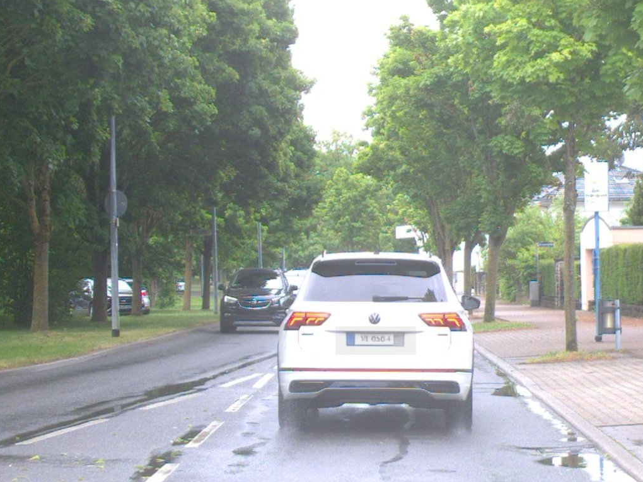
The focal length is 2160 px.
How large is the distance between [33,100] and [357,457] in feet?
94.8

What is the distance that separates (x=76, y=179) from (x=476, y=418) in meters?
36.3

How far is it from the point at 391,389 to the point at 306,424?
848mm

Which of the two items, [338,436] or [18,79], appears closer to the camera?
[338,436]

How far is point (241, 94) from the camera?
198 feet

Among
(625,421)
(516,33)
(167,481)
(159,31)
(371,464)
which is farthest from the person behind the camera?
(159,31)

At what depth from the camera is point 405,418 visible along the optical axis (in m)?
18.9

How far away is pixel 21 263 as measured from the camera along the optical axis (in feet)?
197

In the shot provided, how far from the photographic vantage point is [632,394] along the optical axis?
24.8m

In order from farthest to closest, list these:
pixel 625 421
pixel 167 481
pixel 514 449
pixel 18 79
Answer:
pixel 18 79, pixel 625 421, pixel 514 449, pixel 167 481

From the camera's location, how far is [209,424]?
20.4 meters

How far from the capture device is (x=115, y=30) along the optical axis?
36.7m

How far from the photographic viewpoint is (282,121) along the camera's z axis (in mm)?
58165

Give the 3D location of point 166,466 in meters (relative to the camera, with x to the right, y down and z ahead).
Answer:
(-1.17, 1.69, 16.28)

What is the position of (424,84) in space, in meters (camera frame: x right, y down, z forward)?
(3.36, -5.11, 70.76)

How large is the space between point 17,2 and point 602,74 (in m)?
9.21

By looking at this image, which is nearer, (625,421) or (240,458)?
(240,458)

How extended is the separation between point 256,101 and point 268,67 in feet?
4.16

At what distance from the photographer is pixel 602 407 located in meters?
22.6

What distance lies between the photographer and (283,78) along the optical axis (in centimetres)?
5812

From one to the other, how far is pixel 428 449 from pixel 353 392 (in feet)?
4.81

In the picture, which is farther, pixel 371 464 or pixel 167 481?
pixel 371 464

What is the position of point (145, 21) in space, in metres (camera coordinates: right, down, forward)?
(-2.94, -3.64, 36.28)
